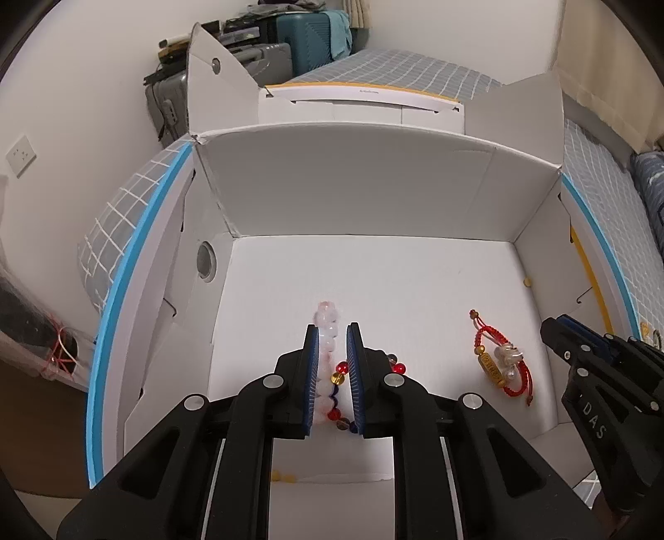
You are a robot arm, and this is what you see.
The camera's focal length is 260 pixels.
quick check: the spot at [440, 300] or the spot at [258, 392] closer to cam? the spot at [258, 392]
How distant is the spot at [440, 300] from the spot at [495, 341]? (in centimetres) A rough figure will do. roughly 7 centimeters
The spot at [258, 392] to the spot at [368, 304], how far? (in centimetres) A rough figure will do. roughly 16 centimeters
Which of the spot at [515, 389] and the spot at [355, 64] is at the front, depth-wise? the spot at [515, 389]
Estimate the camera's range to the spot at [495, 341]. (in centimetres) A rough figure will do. roughly 19 centimeters
